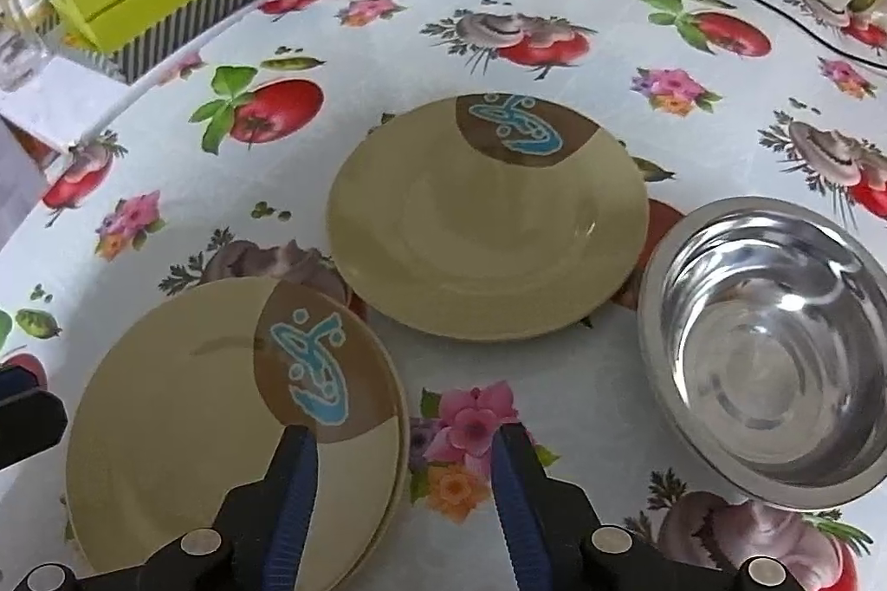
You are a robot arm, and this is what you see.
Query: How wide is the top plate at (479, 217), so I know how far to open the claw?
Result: Roughly 5.8 in.
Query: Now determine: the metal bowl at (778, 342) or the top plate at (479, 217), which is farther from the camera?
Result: The top plate.
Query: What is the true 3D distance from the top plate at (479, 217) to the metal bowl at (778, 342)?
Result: Roughly 6.0 in.
